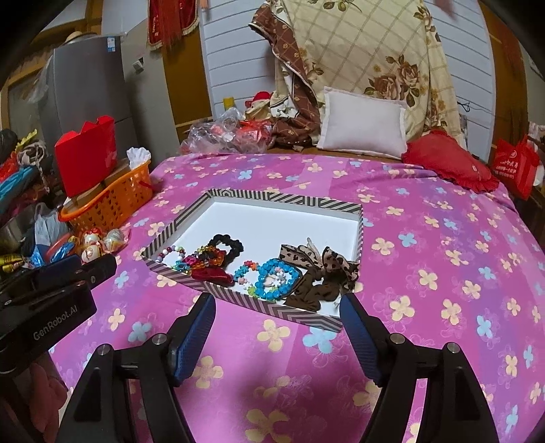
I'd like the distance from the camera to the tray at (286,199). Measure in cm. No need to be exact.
~39 cm
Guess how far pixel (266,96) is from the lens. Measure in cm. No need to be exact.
~92 cm
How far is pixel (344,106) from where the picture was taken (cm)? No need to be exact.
~79 cm
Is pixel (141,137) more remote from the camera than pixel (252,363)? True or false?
true
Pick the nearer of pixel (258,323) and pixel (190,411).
pixel (190,411)
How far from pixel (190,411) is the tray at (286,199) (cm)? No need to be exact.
~37 cm
